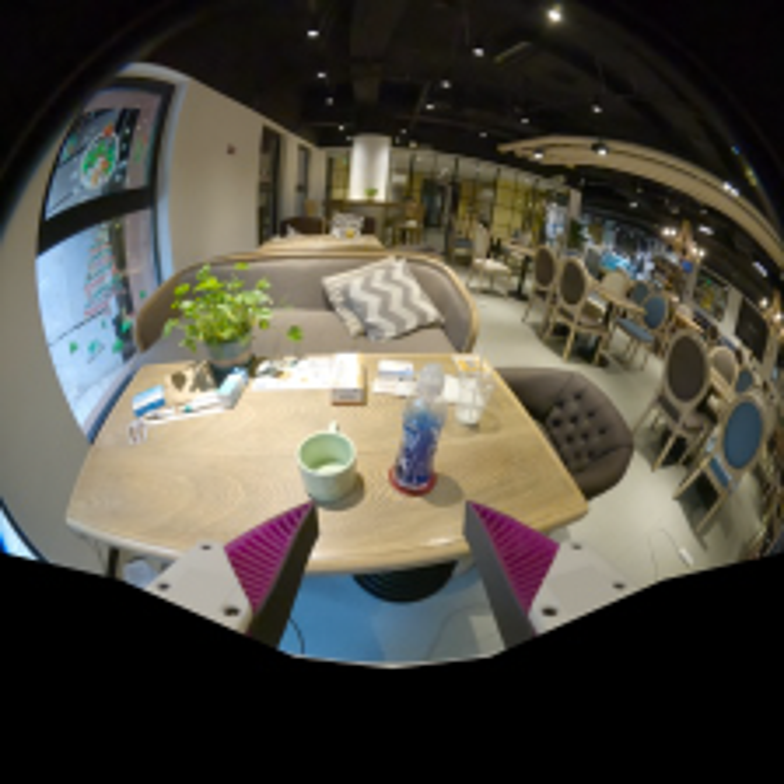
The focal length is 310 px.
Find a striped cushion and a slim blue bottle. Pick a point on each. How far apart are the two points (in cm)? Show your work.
Striped cushion: at (379, 299), depth ≈ 149.9 cm
Slim blue bottle: at (418, 442), depth ≈ 46.5 cm
Offset in the image plane ≈ 55.2 cm
Depth offset = 149.9 − 46.5 = 103.4 cm
Distance = √(offset in the image plane² + depth offset²) = √(55.2² + 103.4²) = 117.2 cm
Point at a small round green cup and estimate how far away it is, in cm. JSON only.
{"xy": [327, 460], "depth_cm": 55.7}
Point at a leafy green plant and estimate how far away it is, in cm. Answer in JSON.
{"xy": [225, 316], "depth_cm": 65.3}
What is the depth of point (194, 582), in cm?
6.5
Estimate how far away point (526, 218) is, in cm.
563.5
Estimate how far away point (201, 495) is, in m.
0.46
